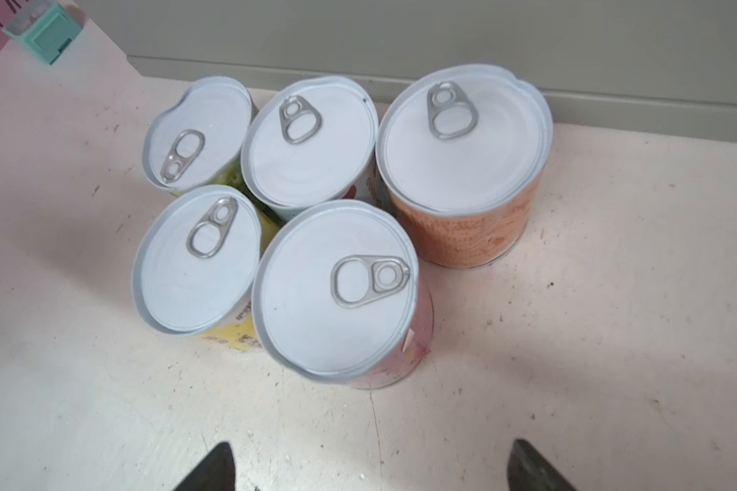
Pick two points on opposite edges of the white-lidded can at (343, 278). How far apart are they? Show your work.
Real span ≈ 7.4 cm
Opposite edges: (343, 200), (343, 383)
Span in the image = 383 - 200 = 183 px
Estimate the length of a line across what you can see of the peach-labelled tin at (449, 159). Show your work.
Real span ≈ 7.3 cm
Opposite edges: (379, 137), (536, 187)
Span in the image = √((536 - 379)² + (187 - 137)²) = 165 px
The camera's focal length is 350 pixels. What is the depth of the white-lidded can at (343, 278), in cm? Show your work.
Distance = focal length · real span / span in the image = 350 · 7.4 / 183 = 14.2 cm
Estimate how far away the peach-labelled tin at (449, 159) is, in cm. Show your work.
Distance = focal length · real span / span in the image = 350 · 7.3 / 165 = 15.5 cm
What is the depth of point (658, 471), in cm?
14.6
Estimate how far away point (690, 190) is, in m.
0.18
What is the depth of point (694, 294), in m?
0.16
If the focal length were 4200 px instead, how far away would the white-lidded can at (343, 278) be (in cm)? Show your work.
Distance = focal length · real span / span in the image = 4200 · 7.4 / 183 = 169.8 cm
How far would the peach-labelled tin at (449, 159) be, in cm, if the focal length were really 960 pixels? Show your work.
Distance = focal length · real span / span in the image = 960 · 7.3 / 165 = 42.5 cm
